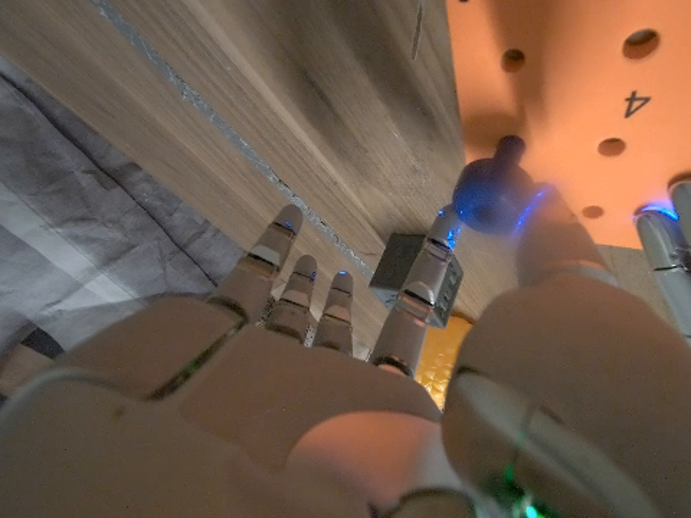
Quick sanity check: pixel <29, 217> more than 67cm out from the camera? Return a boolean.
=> False
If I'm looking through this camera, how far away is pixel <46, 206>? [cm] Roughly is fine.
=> About 40cm
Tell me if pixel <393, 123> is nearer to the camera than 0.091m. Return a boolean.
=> False
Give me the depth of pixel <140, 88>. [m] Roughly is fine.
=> About 0.29m
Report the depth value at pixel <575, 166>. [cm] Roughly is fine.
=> About 14cm
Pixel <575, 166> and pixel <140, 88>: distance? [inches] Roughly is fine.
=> About 13in
